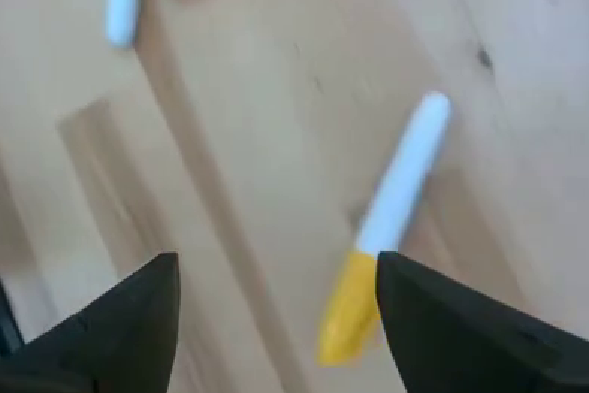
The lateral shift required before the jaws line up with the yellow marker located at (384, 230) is 3.4 cm to the right.
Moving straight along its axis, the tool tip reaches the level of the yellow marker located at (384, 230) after 3.2 cm.
